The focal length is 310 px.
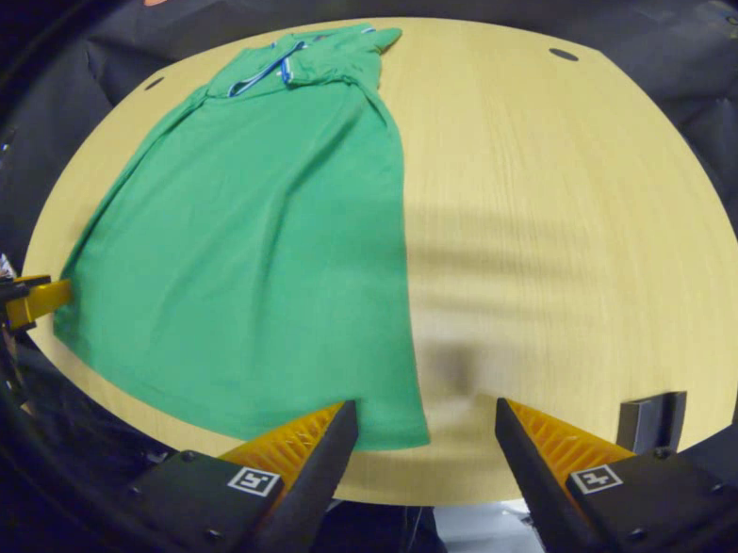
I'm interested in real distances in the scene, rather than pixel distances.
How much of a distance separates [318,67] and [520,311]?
0.351 metres

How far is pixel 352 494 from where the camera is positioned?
0.426 ft

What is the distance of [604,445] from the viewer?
69 mm

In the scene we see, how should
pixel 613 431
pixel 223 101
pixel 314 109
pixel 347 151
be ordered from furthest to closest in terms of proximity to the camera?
pixel 223 101
pixel 314 109
pixel 347 151
pixel 613 431

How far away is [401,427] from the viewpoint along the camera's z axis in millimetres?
141

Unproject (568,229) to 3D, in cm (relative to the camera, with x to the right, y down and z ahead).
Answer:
(13.2, -3.7, 16.8)

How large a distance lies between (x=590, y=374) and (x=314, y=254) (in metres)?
0.186

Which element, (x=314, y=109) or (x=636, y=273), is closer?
(x=636, y=273)

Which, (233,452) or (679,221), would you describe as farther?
(679,221)

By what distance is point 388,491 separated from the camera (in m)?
0.128

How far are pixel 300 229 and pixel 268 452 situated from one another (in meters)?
0.147

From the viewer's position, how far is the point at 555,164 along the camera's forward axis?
0.622 feet

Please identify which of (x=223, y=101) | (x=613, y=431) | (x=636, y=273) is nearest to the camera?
(x=613, y=431)

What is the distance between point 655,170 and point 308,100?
1.172ft

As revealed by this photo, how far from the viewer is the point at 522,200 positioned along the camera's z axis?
0.180 metres

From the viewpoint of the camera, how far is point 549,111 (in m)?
0.217

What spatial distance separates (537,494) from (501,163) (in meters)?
0.227

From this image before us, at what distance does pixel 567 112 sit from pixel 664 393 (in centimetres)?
30.5

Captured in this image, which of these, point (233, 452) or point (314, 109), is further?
point (314, 109)

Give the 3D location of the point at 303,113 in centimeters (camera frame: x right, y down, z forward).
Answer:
(-6.8, -16.9, 23.9)

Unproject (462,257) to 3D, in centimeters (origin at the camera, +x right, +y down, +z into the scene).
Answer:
(5.4, -1.3, 17.0)

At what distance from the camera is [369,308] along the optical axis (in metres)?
0.167

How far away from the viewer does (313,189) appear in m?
0.201
